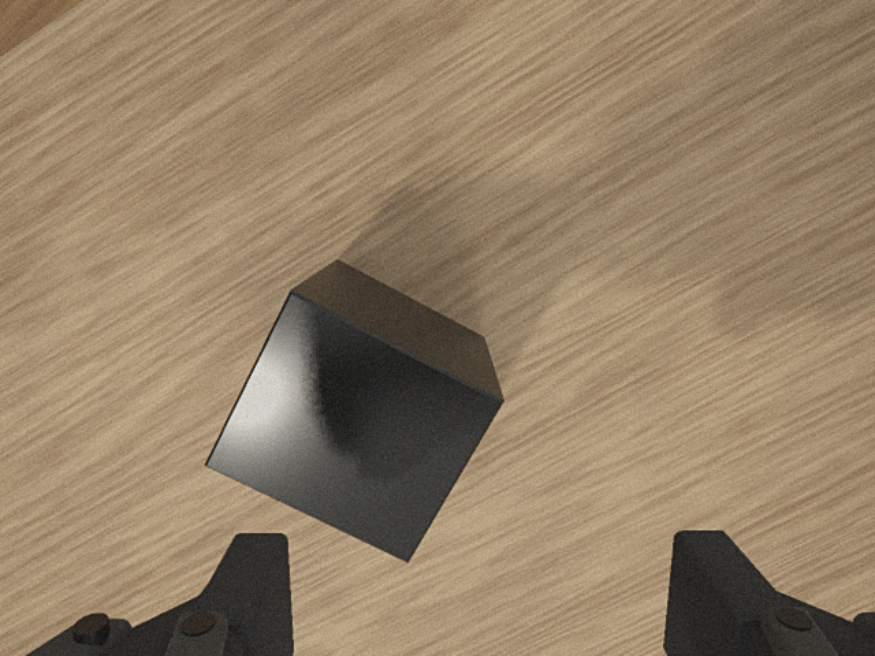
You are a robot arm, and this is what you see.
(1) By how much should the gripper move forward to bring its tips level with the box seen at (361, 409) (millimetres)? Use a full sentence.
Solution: Ignoring sideways offset, the box seen at (361, 409) is ahead of the fingertips along the gripper's pointing direction by 45 mm.
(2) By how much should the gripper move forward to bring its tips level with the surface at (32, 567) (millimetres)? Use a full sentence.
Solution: Ignoring sideways offset, the surface at (32, 567) is ahead of the fingertips along the gripper's pointing direction by 120 mm.
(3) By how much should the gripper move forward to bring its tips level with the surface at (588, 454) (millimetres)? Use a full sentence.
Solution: Ignoring sideways offset, the surface at (588, 454) is ahead of the fingertips along the gripper's pointing direction by 116 mm.
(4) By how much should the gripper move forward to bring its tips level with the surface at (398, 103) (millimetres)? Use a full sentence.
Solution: Ignoring sideways offset, the surface at (398, 103) is ahead of the fingertips along the gripper's pointing direction by 117 mm.
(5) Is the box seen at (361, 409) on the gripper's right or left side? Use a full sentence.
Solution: The lateral correction needed for the box seen at (361, 409) is to the left.
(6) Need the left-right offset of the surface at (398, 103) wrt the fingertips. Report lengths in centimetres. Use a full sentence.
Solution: The lateral move that lines the hand up with the surface at (398, 103) is 2.0 cm left.
